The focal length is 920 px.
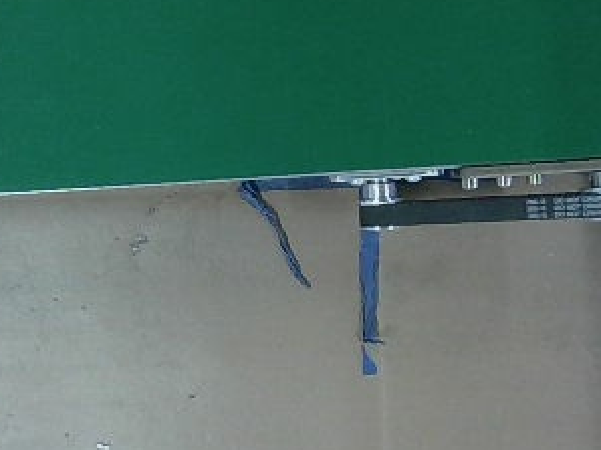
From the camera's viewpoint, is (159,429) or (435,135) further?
(159,429)

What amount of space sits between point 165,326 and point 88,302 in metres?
0.04

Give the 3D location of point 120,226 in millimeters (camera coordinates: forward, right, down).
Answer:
(469, -92, 1)

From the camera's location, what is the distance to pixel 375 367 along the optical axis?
0.48 meters

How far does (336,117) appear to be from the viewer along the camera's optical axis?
395 millimetres

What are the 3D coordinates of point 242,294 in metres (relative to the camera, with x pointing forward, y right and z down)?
(0.472, -0.030, 0.036)

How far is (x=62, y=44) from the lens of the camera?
39.3 centimetres

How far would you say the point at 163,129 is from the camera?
1.294 feet

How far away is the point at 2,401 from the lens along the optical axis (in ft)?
1.55

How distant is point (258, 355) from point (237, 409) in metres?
0.03

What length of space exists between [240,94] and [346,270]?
0.398ft

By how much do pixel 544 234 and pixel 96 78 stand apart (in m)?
0.24

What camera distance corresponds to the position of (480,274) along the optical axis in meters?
0.47

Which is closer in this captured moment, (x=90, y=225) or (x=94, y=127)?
(x=94, y=127)

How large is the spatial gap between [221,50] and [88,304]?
15.8cm

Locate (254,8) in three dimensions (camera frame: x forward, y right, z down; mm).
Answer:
(394, -19, -92)

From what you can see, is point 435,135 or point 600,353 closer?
point 435,135

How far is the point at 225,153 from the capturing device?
39.5 centimetres

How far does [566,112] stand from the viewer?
396mm

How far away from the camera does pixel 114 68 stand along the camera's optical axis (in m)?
0.39

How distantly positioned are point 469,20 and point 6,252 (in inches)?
10.02
